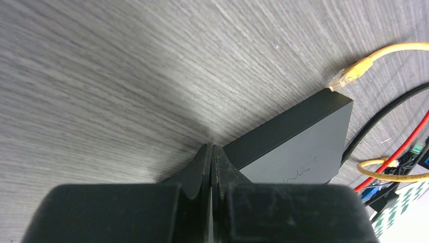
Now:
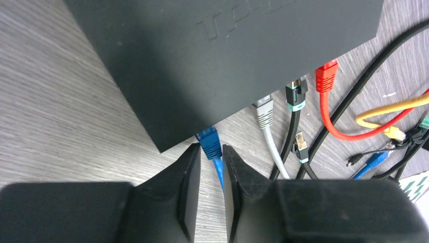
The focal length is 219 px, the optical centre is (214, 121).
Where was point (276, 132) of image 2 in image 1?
hidden
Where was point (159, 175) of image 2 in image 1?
on the gripper
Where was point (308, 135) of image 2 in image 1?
hidden
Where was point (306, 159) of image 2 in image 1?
hidden
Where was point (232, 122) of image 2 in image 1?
hidden
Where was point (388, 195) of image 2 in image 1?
on the gripper
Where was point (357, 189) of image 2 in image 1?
on the gripper
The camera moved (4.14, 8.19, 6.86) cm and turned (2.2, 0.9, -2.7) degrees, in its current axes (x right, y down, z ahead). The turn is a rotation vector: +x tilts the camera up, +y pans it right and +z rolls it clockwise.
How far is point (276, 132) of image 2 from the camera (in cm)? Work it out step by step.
In image 1: hidden, so can't triangulate
Estimated depth ≈ 19.2 cm
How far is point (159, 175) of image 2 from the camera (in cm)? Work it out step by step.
In image 1: it moves with the camera, so can't triangulate
Estimated depth ≈ 9.1 cm
